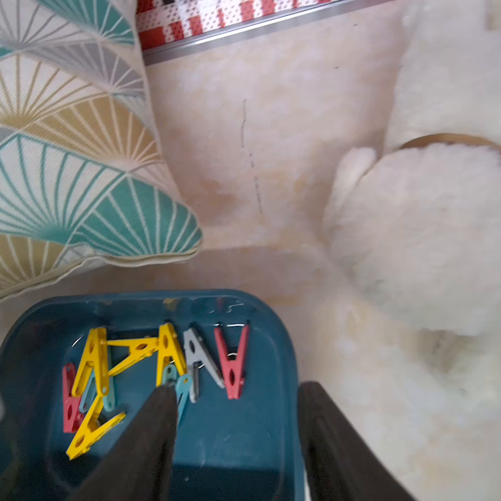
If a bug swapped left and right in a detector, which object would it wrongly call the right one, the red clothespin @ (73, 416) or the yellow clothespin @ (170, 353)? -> the red clothespin
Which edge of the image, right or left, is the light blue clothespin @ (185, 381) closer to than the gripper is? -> left
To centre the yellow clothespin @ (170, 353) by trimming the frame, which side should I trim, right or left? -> right
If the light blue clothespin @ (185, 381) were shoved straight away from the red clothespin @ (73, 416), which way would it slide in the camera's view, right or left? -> right
